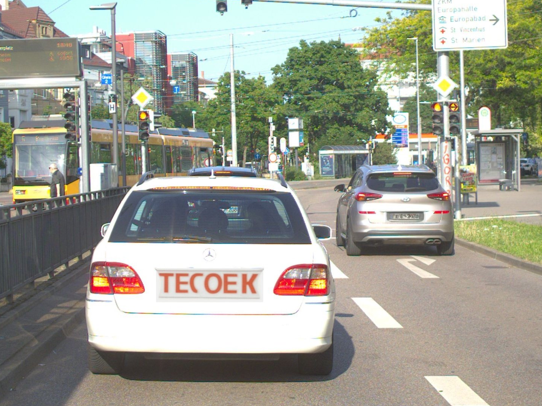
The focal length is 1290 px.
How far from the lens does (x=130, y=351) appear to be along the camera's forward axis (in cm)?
838

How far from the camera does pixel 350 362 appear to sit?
34.3 feet

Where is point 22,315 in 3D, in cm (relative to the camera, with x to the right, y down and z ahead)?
(-231, 104, 1198)

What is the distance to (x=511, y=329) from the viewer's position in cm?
1266

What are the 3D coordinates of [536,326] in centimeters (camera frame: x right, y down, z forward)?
(260, 120, 1272)

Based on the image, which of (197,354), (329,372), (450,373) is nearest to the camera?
(197,354)

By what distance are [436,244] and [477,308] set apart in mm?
8335

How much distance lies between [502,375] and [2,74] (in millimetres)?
12355

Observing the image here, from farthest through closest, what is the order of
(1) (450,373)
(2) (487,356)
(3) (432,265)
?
(3) (432,265) > (2) (487,356) > (1) (450,373)

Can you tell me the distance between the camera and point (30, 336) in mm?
10871

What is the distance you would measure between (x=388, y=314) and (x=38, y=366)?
5.29m

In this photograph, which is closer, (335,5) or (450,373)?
(450,373)

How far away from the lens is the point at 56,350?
10.5 metres

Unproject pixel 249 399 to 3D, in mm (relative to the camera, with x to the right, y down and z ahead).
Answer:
(-145, 1317, 8754)

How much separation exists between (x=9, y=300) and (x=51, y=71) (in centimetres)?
889

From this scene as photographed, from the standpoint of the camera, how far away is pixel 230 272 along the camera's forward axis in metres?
8.82

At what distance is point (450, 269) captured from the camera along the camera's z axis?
20159 mm

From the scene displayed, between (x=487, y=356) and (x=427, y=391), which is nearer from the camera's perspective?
(x=427, y=391)

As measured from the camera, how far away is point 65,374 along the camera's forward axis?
9.76 m

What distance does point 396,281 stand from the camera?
18291 millimetres

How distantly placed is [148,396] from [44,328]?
2923 millimetres

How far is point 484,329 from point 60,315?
4.14 m

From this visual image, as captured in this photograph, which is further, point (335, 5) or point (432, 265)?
point (335, 5)
